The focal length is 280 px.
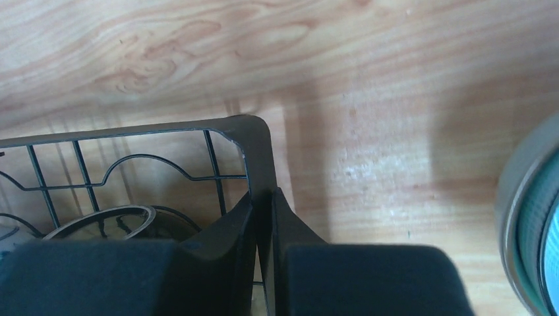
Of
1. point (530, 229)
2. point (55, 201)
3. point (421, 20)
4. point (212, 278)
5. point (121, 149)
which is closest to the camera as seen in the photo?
point (212, 278)

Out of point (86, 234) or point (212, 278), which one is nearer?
point (212, 278)

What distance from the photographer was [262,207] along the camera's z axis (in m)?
0.11

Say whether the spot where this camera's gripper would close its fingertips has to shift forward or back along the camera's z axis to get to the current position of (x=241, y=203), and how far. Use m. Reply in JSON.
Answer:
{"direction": "back", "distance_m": 0.031}

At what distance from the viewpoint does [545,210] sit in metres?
0.09

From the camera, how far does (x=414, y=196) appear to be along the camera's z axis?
0.17 metres

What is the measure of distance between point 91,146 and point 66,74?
0.170 ft

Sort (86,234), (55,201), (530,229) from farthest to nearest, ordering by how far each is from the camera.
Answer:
(55,201)
(86,234)
(530,229)

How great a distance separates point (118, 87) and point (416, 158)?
195mm

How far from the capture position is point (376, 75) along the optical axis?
159mm

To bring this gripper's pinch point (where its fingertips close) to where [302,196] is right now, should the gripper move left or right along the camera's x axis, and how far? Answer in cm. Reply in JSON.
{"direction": "right", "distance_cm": 2.3}

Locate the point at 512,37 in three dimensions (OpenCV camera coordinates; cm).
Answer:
(12.0, -6.0, 14.3)

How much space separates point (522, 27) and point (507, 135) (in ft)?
0.18

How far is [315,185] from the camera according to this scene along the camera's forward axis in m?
0.18

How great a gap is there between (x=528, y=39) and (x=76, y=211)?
315mm

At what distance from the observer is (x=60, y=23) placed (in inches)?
7.26

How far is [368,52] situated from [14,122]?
0.840 feet

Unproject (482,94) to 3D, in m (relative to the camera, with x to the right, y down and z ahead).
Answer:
(0.111, -0.034, 0.152)

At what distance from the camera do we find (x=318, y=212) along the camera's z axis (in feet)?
0.61

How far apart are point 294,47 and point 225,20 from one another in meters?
0.04

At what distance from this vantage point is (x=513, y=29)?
5.57 inches

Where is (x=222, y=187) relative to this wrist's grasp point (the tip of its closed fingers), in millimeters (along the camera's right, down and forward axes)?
(-31, 2, 45)

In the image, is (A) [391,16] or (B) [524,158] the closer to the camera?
(B) [524,158]

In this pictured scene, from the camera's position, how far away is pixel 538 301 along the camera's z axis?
0.10 meters

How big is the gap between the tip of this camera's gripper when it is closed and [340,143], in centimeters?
5.7

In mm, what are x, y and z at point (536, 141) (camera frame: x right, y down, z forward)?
(99, -6, 107)

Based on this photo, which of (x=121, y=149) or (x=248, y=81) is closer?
(x=248, y=81)
